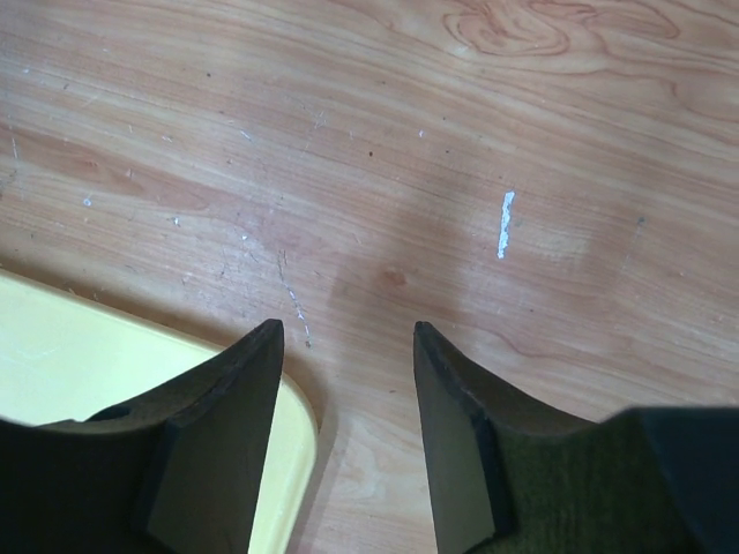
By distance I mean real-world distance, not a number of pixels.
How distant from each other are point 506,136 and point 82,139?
0.170 meters

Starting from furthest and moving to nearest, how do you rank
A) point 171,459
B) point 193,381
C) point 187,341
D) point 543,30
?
point 187,341, point 543,30, point 193,381, point 171,459

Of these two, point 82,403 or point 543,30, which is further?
point 82,403

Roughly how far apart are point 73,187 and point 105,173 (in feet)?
0.053

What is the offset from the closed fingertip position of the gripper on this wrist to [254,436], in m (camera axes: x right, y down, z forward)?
(-0.021, 0.021, -0.037)

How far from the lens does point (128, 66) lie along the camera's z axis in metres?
0.176

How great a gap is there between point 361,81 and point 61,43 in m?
0.121

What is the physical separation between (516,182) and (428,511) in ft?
0.478

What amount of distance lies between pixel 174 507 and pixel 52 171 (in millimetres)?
176

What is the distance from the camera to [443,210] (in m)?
0.176

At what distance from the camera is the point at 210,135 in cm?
17.8

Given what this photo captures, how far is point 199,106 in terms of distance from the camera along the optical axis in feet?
0.580

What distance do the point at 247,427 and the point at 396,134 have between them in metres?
0.119

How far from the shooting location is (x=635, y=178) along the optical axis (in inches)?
6.59

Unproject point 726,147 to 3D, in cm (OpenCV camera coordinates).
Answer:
(13.2, -4.6, 16.3)

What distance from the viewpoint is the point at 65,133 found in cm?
18.3

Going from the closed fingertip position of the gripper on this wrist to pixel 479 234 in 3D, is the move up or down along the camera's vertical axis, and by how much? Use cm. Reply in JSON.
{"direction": "up", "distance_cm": 3.5}

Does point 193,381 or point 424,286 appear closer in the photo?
point 193,381

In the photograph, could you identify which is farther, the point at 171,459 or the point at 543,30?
the point at 543,30

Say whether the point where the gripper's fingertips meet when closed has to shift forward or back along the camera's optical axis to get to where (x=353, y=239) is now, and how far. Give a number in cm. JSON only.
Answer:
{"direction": "forward", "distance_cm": 3.1}

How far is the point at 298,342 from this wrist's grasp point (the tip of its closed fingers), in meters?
0.046

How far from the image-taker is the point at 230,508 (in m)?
0.093

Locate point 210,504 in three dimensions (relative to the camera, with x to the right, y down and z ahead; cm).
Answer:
(-2.8, 4.2, 8.1)

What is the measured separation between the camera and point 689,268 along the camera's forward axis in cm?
17.1

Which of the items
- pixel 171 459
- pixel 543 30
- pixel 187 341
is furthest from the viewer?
pixel 187 341

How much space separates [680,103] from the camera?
0.531 feet

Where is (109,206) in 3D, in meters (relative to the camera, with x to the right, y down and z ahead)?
(-0.108, -0.028, 0.187)
